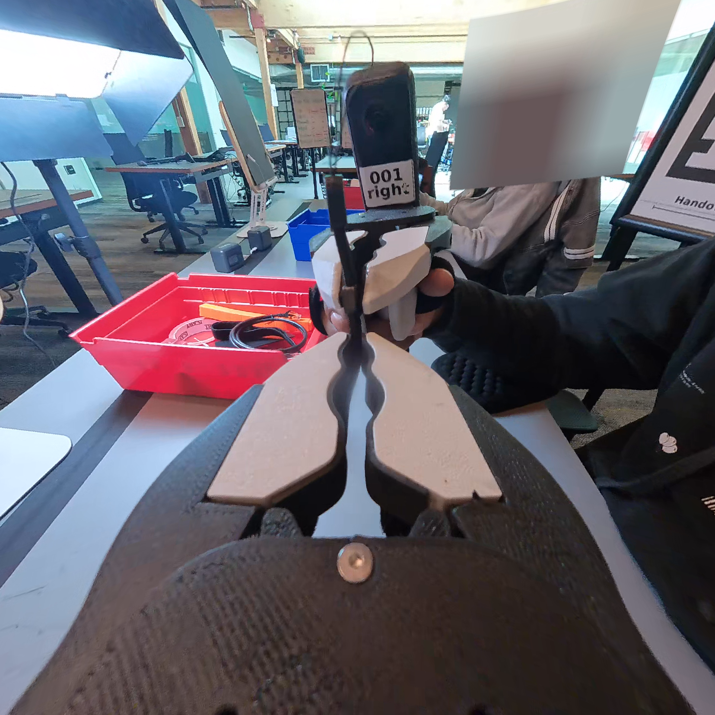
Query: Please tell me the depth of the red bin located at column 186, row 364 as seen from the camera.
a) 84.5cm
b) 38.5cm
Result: b)
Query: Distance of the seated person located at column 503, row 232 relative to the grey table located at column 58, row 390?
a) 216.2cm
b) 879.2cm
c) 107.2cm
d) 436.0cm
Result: c)
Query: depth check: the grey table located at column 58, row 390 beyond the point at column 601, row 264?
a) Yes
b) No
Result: b)
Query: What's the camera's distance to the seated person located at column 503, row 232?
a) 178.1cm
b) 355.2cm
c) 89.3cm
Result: c)
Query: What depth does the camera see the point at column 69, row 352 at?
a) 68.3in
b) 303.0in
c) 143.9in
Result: a)
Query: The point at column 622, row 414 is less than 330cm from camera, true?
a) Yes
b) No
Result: a)
